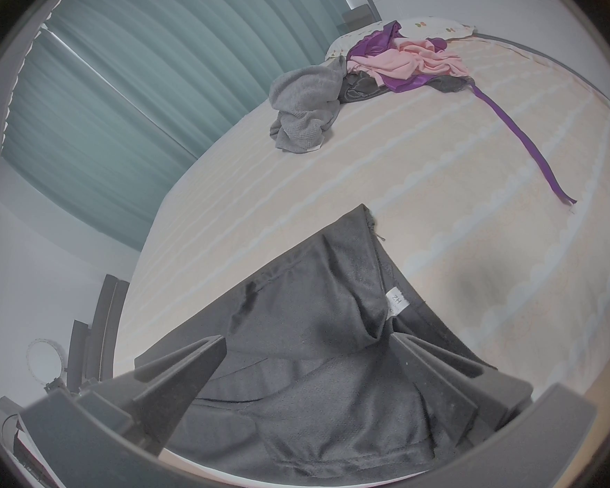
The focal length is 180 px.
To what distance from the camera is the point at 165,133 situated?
1.08 m

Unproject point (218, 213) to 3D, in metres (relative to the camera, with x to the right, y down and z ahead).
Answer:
(-0.201, -0.071, 0.390)

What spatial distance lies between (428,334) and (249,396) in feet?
0.62

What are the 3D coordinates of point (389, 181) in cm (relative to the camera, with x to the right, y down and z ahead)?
(10.0, -7.5, 19.6)

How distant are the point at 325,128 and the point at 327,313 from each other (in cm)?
33.8

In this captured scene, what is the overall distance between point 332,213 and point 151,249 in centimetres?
88.0

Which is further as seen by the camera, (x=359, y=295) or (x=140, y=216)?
(x=140, y=216)

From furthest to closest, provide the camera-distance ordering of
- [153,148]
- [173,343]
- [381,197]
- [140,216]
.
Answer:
1. [140,216]
2. [153,148]
3. [173,343]
4. [381,197]

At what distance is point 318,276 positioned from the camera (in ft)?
0.60

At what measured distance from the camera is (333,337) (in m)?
0.15

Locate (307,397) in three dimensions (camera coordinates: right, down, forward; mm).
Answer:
(2, 134, 126)

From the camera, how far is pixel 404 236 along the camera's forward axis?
159mm

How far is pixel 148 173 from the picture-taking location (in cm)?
126.7

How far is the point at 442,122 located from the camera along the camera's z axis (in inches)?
7.54

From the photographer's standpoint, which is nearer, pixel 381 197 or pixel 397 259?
pixel 397 259

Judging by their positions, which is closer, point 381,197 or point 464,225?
point 464,225

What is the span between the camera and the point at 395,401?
0.321 ft

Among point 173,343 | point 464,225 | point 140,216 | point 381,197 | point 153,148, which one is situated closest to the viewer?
point 464,225

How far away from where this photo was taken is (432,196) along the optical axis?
16.0cm

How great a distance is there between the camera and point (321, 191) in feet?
0.81

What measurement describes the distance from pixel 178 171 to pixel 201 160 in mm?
674

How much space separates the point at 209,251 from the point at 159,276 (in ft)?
0.94

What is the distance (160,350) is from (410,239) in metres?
0.46
